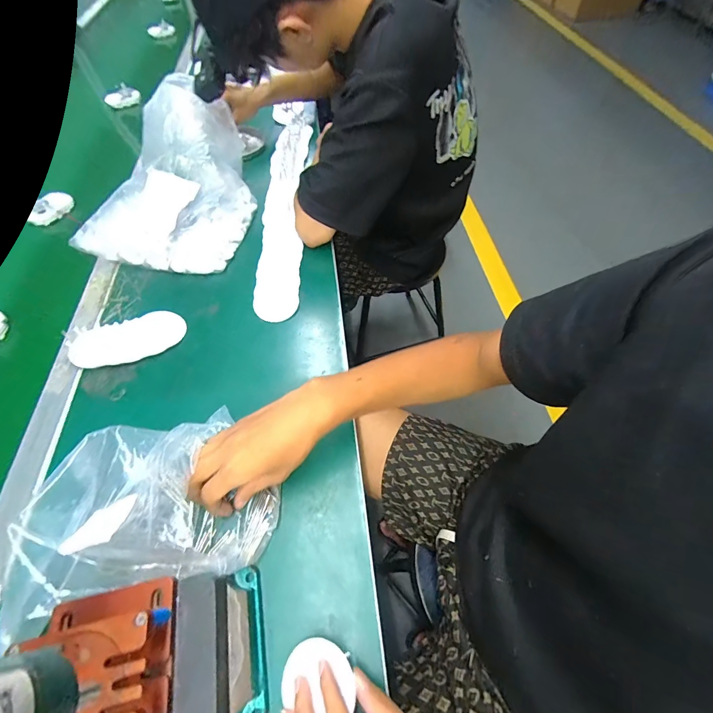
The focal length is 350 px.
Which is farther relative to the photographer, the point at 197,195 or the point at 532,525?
the point at 197,195

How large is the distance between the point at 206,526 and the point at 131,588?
89 mm

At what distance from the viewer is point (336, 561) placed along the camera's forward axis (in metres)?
0.34

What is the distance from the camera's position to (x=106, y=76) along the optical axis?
1.53 metres

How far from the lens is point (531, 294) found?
2044mm

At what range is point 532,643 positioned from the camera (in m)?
0.32

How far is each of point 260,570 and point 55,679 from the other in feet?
0.63

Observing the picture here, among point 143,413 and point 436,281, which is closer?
point 143,413

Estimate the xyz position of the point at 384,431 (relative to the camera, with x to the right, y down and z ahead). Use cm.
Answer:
(4.5, 12.0, 56.5)

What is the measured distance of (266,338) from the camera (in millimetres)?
484

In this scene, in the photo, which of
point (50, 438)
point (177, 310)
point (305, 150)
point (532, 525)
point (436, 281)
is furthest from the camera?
point (436, 281)

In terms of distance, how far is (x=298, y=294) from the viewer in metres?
0.52

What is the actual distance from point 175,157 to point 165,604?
1.957ft

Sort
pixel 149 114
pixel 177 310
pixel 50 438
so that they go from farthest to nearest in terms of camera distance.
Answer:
pixel 149 114 > pixel 177 310 > pixel 50 438

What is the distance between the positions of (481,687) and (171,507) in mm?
398

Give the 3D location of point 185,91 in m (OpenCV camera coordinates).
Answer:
(-0.268, -0.415, 0.550)

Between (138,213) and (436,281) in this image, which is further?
(436,281)

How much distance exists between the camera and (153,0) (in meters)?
1.49

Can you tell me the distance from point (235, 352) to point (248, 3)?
1.448 feet

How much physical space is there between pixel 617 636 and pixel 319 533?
243 millimetres

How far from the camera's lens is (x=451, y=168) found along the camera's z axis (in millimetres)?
664

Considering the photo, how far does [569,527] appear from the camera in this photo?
0.926ft

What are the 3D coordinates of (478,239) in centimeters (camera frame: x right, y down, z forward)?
(59.7, -57.3, 172.5)
